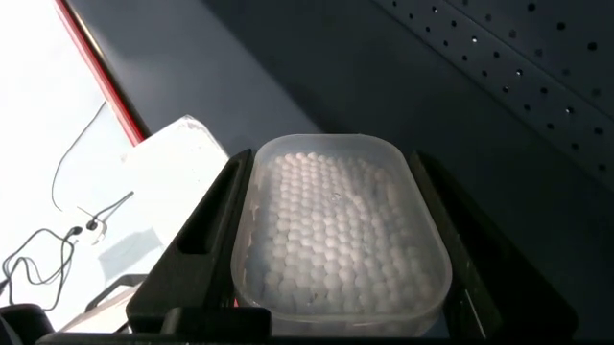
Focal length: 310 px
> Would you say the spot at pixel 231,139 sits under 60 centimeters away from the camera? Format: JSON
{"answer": true}
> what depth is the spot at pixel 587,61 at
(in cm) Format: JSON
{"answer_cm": 22.4}
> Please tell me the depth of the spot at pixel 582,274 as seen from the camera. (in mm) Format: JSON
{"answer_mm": 235}
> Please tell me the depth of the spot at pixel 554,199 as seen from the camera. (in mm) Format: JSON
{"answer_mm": 258}
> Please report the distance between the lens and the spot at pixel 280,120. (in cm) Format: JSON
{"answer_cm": 31.0}
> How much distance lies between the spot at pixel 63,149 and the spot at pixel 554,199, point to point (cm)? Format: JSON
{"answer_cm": 168.9}
